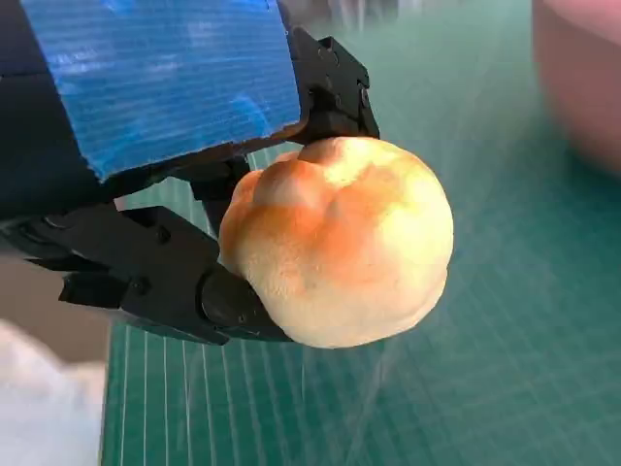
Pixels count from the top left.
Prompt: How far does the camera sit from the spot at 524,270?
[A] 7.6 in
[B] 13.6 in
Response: A

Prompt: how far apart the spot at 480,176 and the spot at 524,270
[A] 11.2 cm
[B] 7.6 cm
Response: B

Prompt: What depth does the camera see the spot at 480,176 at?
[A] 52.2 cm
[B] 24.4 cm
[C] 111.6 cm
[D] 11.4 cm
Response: B

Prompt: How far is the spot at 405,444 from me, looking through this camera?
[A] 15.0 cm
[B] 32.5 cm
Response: A

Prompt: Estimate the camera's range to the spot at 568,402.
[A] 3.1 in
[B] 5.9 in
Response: B

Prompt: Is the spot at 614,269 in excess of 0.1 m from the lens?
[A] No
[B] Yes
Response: B

